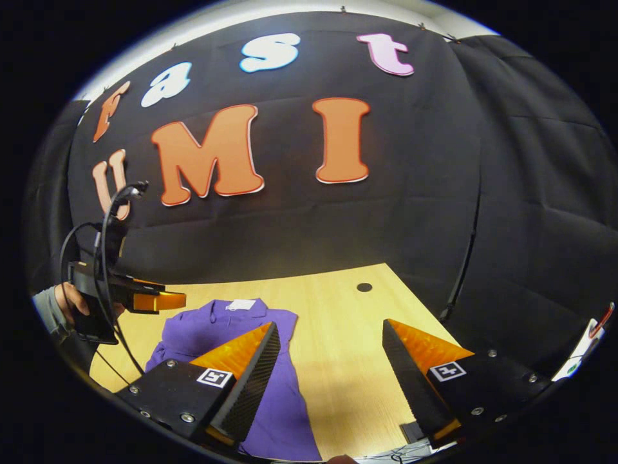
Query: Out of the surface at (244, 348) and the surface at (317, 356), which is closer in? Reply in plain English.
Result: The nearer one is the surface at (244, 348).
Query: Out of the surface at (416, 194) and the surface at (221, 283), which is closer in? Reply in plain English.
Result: The nearer one is the surface at (416, 194).
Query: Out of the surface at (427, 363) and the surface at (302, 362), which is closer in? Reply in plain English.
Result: The nearer one is the surface at (427, 363).
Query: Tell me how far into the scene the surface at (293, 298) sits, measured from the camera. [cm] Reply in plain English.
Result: That's 64.3 cm.
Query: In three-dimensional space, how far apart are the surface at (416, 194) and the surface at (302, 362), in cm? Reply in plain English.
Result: About 66.0 cm apart.
